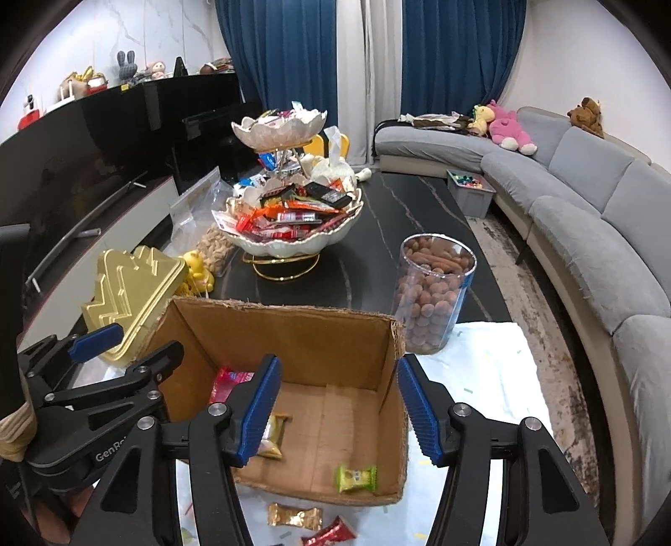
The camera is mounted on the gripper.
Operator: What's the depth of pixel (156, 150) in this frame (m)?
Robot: approximately 1.226 m
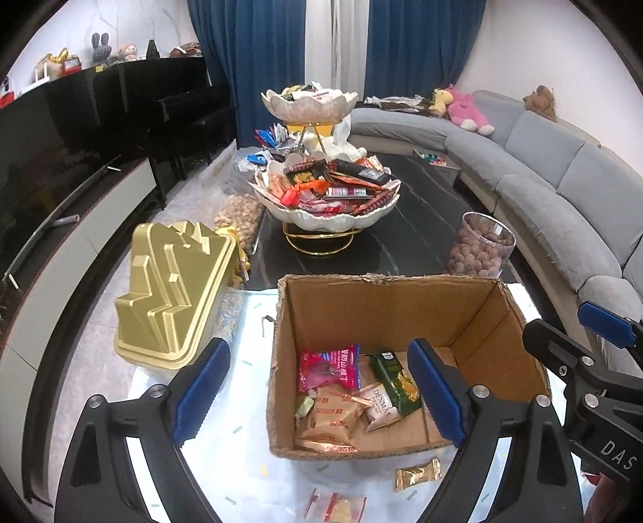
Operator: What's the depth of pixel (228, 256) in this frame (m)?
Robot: approximately 0.313 m
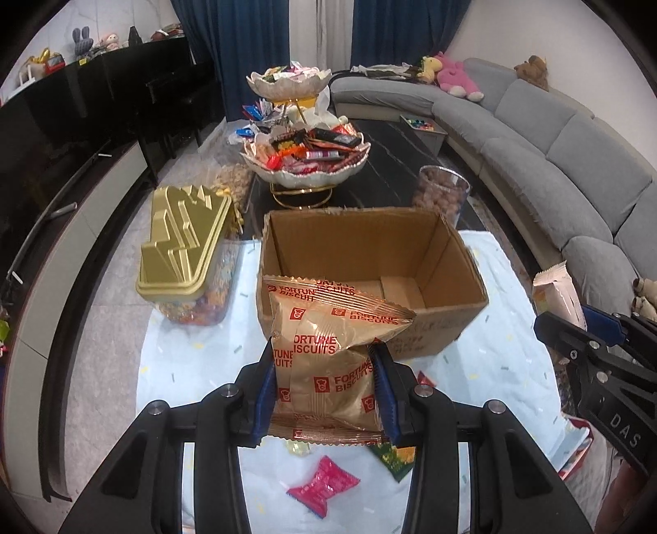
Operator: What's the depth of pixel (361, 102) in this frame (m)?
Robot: approximately 1.496 m
